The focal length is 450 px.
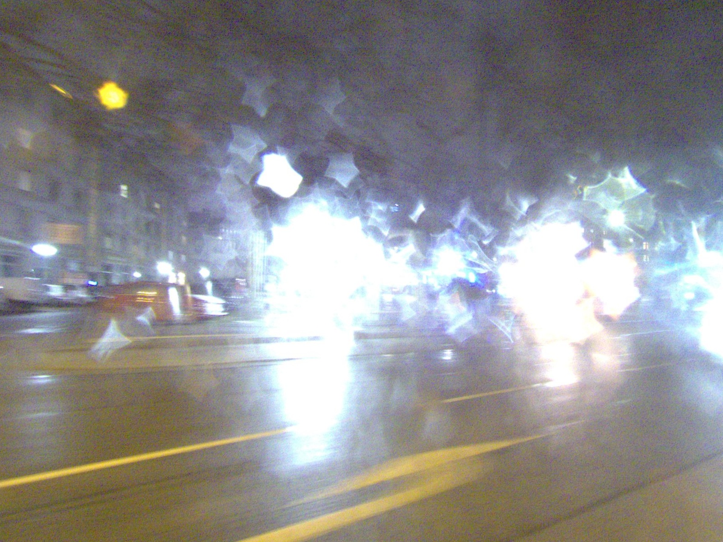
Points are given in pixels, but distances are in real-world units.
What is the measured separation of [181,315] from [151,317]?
985 millimetres

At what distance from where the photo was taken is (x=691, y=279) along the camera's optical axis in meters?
31.5

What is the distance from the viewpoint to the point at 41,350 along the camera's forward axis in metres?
8.74

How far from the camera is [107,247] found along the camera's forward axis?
1877 inches

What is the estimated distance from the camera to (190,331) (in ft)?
38.0

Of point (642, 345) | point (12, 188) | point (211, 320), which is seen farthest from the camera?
point (12, 188)

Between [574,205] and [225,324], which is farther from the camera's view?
[574,205]

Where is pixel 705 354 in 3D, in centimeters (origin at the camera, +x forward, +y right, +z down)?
(944, 739, 173)

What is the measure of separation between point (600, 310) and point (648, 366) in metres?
16.7

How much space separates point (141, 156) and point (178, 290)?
1558 centimetres

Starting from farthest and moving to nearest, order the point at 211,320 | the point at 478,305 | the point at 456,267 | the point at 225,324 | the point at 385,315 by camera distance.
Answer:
the point at 456,267
the point at 478,305
the point at 385,315
the point at 211,320
the point at 225,324

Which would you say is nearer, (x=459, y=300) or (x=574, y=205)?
(x=574, y=205)

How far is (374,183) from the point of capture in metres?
28.3

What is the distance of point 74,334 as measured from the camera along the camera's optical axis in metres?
10.7

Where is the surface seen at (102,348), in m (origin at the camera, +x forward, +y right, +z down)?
(9.30, -5.30, 1.52)

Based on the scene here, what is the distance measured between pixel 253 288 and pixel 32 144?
2868cm

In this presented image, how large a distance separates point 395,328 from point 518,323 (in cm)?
600

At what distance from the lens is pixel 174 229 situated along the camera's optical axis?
70956 millimetres

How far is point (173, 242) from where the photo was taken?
232 ft

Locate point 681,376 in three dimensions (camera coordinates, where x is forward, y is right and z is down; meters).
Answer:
(6.83, 4.98, 1.57)

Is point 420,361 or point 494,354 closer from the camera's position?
point 494,354

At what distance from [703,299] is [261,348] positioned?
3404 cm

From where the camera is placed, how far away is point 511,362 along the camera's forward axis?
27.6 ft
